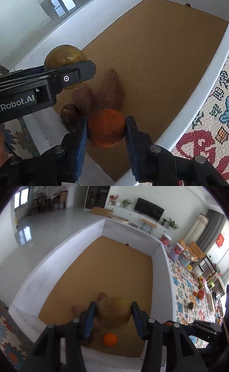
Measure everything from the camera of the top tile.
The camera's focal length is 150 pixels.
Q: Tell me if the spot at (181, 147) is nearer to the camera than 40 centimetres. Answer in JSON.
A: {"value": true}
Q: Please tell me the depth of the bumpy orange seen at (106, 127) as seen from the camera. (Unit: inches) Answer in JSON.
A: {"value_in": 4.4}
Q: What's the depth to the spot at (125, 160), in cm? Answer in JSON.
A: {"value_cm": 21.2}
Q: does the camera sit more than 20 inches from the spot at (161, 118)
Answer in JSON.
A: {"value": false}
